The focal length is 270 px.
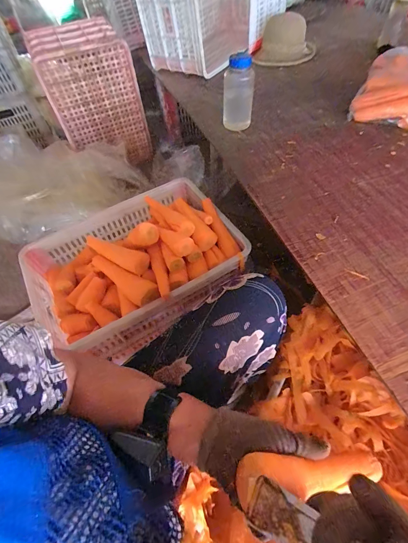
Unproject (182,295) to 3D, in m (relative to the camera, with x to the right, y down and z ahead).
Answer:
(-0.049, 0.055, 0.624)

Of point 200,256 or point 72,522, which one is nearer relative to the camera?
point 72,522

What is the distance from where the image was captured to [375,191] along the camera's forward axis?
618 mm

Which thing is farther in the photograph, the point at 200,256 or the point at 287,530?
the point at 200,256

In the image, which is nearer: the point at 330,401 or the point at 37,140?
the point at 330,401

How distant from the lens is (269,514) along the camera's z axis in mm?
234

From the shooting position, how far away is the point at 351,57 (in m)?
1.065

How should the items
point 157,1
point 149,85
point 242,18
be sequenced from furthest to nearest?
point 149,85 → point 242,18 → point 157,1

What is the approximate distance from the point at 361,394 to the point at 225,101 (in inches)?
29.89

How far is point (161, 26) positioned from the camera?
3.186ft

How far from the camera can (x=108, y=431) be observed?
0.308 meters

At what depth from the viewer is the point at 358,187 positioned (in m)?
0.635

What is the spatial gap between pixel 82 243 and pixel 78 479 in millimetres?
632

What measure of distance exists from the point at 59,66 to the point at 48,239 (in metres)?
0.762

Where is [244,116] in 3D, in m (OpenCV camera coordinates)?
(0.116, -0.446, 0.782)

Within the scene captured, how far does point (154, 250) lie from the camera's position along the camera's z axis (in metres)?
0.630

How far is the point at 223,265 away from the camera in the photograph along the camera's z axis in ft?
2.094

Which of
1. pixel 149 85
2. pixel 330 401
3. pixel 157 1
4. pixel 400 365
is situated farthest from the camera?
pixel 149 85

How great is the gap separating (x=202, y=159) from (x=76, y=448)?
1.050m

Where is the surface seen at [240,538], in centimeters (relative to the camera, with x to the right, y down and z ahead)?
(4.9, 36.2, 36.9)

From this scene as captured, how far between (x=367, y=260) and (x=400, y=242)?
0.290 ft

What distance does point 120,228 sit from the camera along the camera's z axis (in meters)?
0.814

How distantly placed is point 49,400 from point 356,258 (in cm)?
53.2
